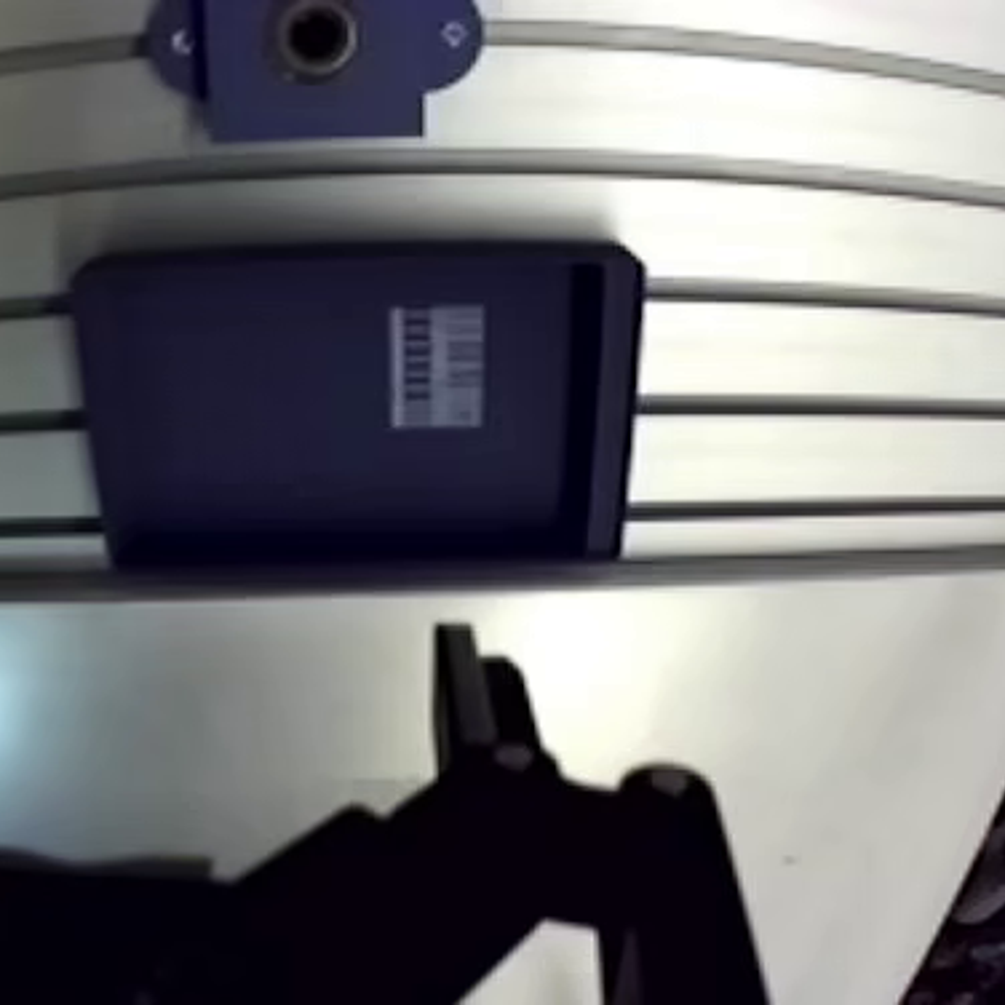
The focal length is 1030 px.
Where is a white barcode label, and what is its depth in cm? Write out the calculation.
Pixel: (439, 332)
Edge pixels: (438, 306), (438, 426)
Apparent size = 426 − 306 = 120 px
Actual size ≈ 4.9 cm
Distance = focal length × actual size ÷ apparent size = 1030 × 4.9 ÷ 120 = 42.1 cm
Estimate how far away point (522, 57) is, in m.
0.344
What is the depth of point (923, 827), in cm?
52.2
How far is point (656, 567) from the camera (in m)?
0.447
